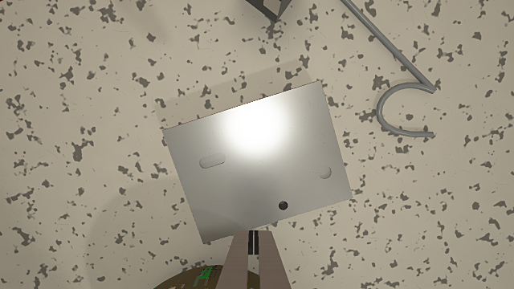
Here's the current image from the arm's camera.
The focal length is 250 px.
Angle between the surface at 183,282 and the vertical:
5°
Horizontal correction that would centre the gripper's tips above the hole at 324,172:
3in
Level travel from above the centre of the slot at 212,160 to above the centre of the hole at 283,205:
3in
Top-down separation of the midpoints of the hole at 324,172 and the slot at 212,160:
4in
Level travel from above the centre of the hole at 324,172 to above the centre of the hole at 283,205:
2in
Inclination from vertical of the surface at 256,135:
90°
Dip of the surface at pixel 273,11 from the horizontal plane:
90°
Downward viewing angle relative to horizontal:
83°
